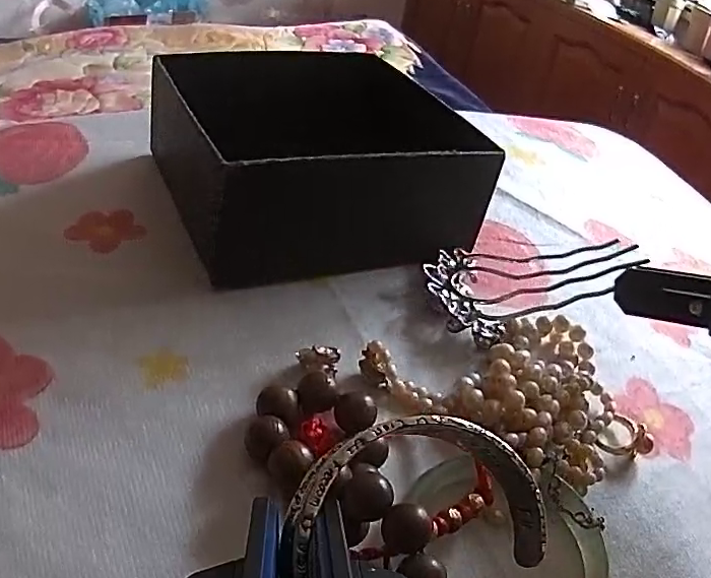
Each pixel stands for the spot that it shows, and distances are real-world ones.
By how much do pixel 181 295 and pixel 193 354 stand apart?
33mm

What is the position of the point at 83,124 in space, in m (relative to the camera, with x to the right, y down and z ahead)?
(-0.160, -0.103, 0.341)

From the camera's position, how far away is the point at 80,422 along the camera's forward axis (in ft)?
0.594

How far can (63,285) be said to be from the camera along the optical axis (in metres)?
0.229

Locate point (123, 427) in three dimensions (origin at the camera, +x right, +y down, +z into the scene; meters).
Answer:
(-0.073, 0.043, 0.184)

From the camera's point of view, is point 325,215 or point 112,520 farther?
point 325,215

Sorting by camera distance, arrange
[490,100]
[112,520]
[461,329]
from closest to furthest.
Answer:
[112,520], [461,329], [490,100]

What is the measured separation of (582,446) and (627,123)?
58.95 inches

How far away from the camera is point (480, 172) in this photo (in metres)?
0.264

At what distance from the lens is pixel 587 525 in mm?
186

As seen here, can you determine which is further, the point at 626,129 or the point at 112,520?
the point at 626,129

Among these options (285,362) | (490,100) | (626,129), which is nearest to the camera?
(285,362)

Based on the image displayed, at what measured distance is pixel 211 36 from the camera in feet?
4.349

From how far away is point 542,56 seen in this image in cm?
170.5

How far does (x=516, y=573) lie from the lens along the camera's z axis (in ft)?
0.559

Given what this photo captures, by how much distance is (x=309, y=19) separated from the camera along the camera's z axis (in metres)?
2.126

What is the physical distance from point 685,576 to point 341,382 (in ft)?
0.468

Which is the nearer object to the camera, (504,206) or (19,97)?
(504,206)

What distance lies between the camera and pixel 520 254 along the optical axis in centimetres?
31.4

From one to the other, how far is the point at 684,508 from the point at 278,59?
0.285 m

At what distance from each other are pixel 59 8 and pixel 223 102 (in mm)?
1896

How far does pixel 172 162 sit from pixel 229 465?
0.157 m

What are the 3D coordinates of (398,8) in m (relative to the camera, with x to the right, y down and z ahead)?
(0.184, -1.092, 2.257)
